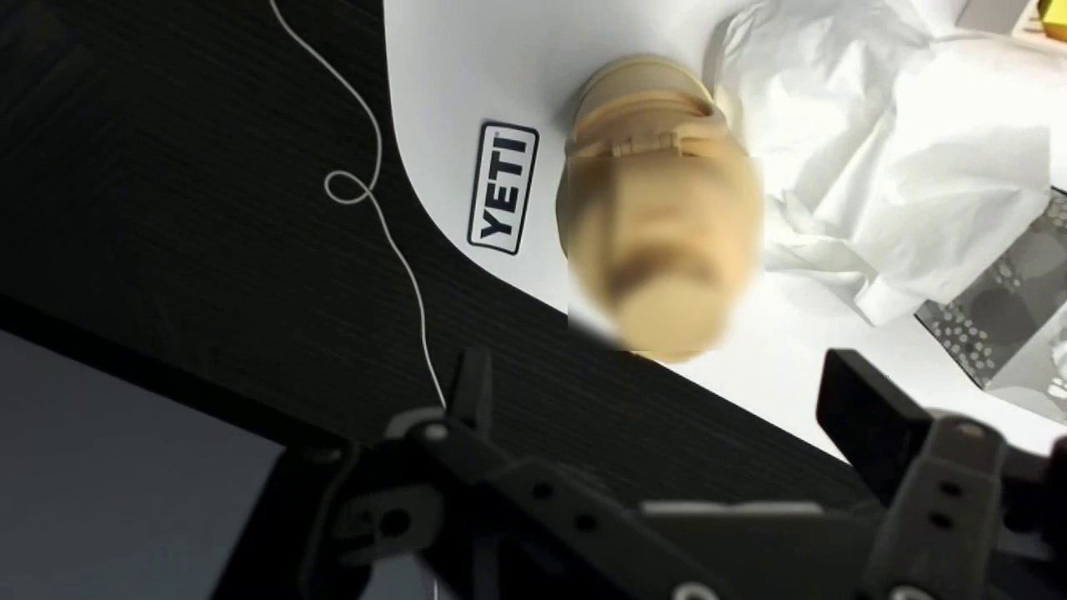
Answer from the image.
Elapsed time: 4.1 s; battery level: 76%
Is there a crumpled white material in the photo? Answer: Yes, a crumpled white material is visible.
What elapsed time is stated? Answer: The stated elapsed time is 4.1 s.
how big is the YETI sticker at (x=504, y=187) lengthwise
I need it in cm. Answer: Roughly 10.0 centimetres at its longest.
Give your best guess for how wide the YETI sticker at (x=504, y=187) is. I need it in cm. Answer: Roughly 4.2 centimetres.
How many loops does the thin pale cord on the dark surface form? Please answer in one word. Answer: One
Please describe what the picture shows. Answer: The picture shows a black gripper above a dark surface with a thin pale cord, beside a white surface holding a tan, partly blurred object, a label with lettering and crumpled white material.
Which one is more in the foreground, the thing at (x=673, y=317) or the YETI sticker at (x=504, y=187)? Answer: Going with the thing at (x=673, y=317).
